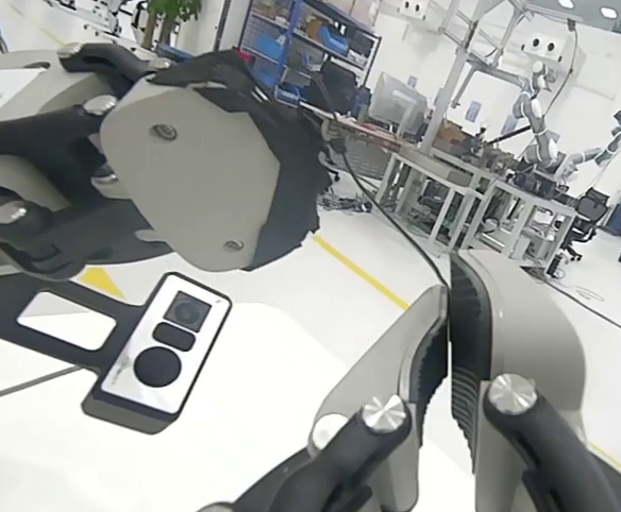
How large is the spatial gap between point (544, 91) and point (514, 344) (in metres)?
4.677

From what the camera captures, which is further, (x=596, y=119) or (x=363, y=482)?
(x=596, y=119)

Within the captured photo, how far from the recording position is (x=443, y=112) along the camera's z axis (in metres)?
4.501

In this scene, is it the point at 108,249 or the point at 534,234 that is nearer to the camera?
the point at 108,249

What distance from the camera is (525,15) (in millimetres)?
4346

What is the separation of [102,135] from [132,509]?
0.416m

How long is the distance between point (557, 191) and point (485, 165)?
0.726m

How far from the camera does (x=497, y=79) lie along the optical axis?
15.173ft

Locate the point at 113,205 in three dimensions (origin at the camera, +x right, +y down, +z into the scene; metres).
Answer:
(-0.050, -0.013, 0.151)

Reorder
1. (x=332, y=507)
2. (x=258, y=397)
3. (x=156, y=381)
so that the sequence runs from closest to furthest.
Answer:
(x=332, y=507) < (x=156, y=381) < (x=258, y=397)

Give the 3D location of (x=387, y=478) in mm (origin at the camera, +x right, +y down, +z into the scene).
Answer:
(14, 39, 80)

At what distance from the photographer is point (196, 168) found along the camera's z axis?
0.466 ft

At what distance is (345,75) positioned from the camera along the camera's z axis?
15.919 feet

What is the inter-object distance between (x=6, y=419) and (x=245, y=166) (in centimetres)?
48.5

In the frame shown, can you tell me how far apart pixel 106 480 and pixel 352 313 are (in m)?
2.126

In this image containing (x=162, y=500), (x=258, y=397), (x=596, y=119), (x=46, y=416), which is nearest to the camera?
(x=162, y=500)

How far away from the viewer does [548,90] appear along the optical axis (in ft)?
13.113

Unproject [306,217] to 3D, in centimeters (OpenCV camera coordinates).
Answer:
(0.1, -1.2, 15.7)

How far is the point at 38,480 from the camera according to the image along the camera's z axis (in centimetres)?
46.9

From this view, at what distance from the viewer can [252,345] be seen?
28.65 inches

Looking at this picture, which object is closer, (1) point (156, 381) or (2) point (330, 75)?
(1) point (156, 381)

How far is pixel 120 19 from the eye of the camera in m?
5.921

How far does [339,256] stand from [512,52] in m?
3.011
